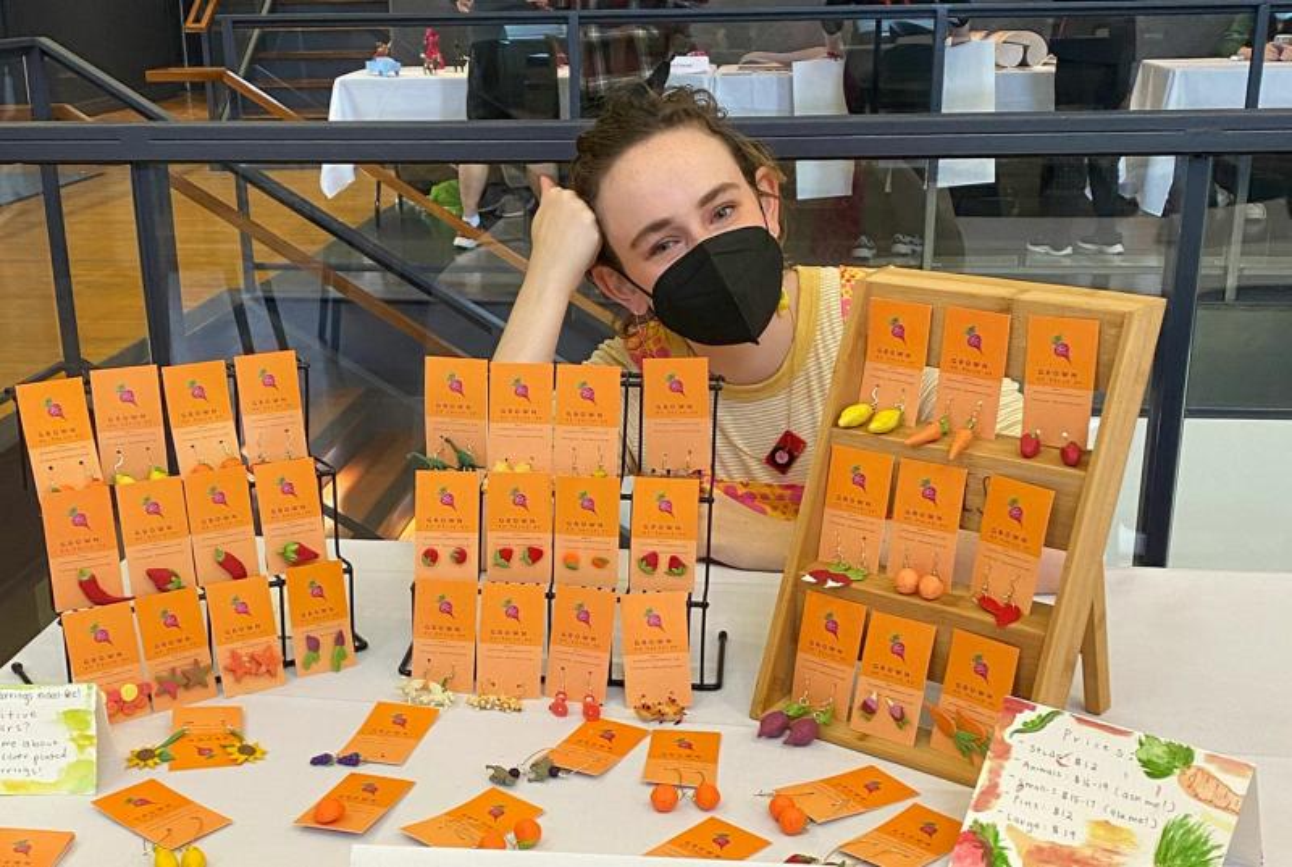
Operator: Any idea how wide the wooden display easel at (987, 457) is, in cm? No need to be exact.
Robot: about 25 centimetres
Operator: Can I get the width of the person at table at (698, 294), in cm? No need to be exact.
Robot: about 42 centimetres
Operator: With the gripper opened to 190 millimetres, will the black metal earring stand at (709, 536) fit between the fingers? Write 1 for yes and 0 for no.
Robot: 0
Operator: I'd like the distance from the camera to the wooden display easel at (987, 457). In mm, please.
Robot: about 1627 millimetres
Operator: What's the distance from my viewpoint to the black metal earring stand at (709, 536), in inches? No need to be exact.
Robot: about 70 inches
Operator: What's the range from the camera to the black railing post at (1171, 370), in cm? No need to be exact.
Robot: about 225 centimetres
